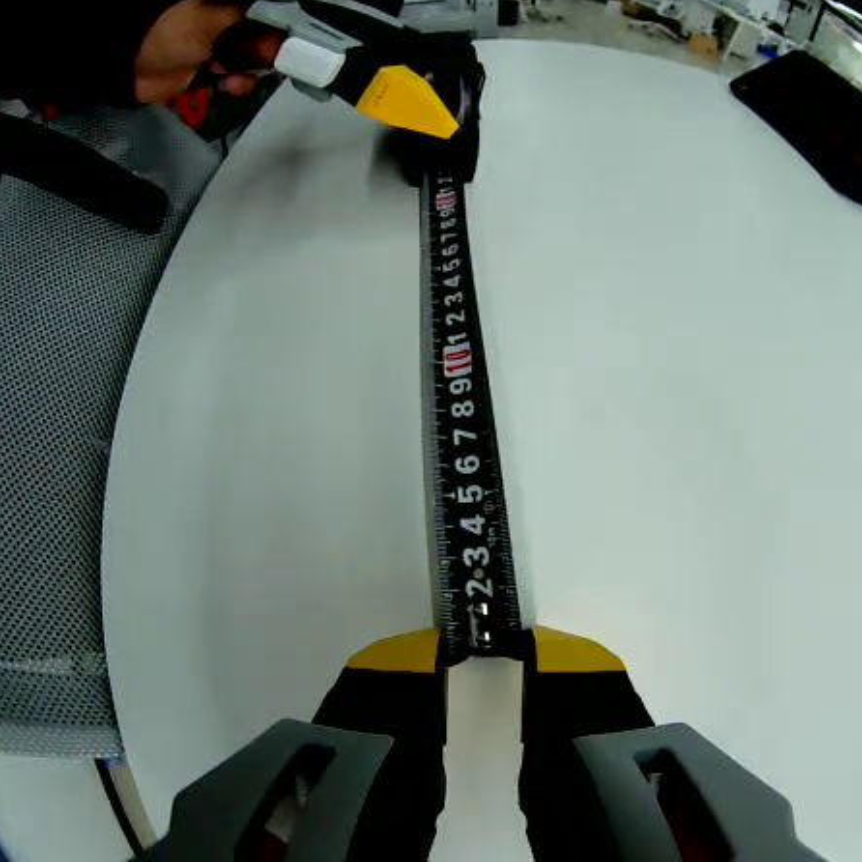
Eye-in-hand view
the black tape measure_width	0.9 inches.
